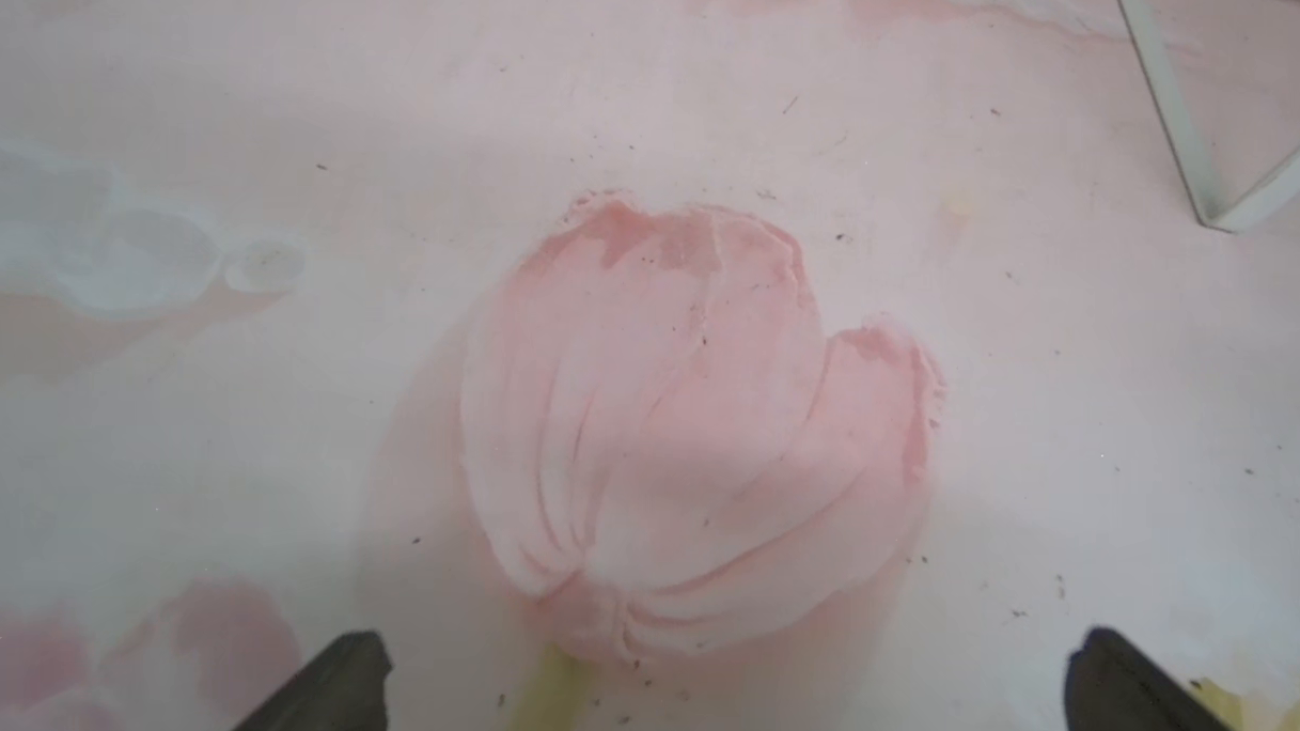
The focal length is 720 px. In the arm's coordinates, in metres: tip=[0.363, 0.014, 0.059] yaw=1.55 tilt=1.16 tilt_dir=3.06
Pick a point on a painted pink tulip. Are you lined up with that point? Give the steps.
Painted pink tulip: at (670, 438)
Going straight down, the gripper lands at: (694, 726)
Error right in the picture ≈ -0.007 m
Error up in the picture ≈ 0.051 m
Picture right, in the arm's axes = (cos(yaw), sin(yaw)) = (cos(1.55), sin(1.55)) = (0.021, 1.000)
Picture up, in the arm's axes = (-sin(yaw), cos(yaw)) = (-1.000, 0.021)
Move = error right · picture right + error up · picture up = -0.007 · (0.021, 1.000) + 0.051 · (-1.000, 0.021) = (-0.051, -0.006) m
Goal = tip + move = (0.363, 0.014) + (-0.051, -0.006) = (0.312, 0.008) m
Length of the move = √((-0.051)² + (-0.006)²) = 0.051 m
Lined up (within 0.02 m)? 0.051 ≥ 0.02, so no
